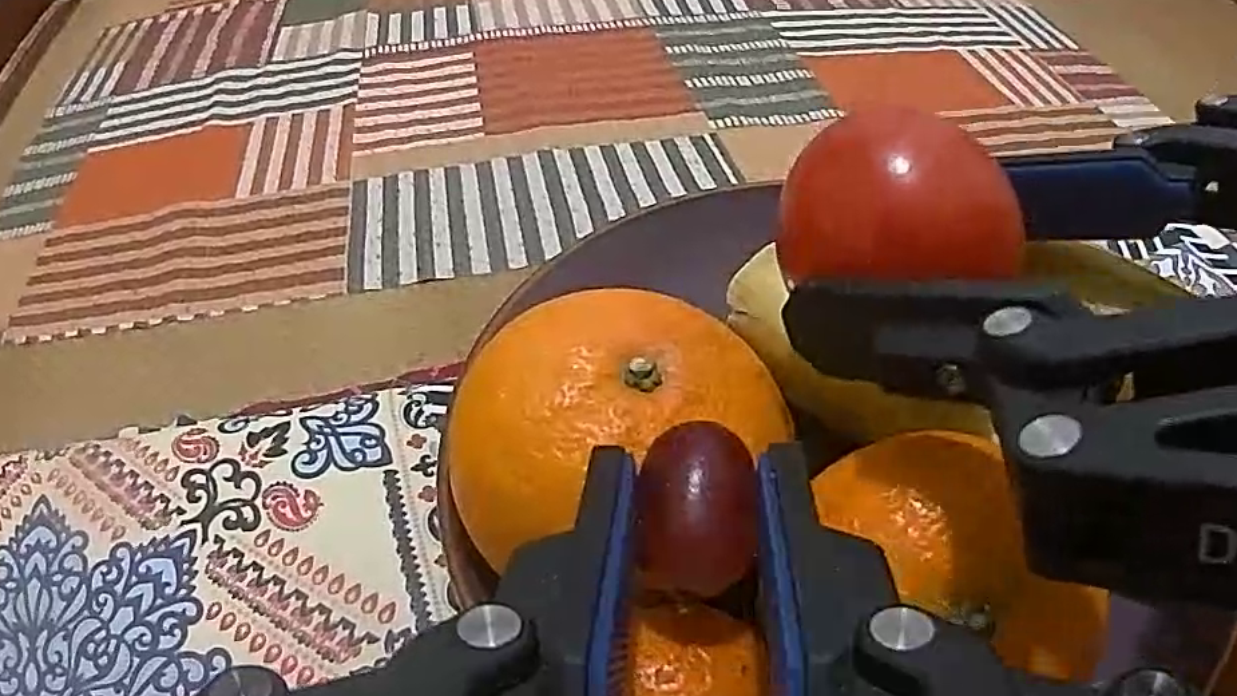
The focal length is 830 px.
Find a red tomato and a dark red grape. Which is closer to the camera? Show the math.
Red tomato: at (893, 193), depth: about 13.8 cm
Dark red grape: at (701, 471), depth: about 11.7 cm
Comparison: 11.7 < 13.8
Closer to the camera: dark red grape
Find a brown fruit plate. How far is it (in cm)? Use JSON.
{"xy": [686, 248], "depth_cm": 23.9}
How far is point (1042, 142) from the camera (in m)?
0.70
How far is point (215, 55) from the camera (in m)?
0.73
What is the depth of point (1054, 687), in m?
0.07
